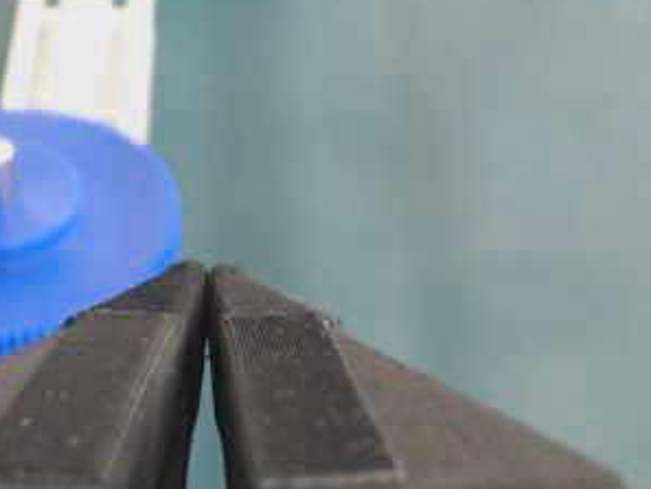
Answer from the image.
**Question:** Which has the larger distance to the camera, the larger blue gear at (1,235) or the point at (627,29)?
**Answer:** The point at (627,29).

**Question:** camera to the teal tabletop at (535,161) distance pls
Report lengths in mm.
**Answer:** 599 millimeters.

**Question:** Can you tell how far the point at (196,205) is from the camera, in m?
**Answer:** 0.560 meters.

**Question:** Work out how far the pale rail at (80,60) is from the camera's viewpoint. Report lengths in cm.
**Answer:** 60.7 centimeters.

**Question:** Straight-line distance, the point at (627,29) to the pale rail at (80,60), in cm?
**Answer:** 26.9 centimeters.

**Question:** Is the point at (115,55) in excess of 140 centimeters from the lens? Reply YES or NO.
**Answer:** NO.

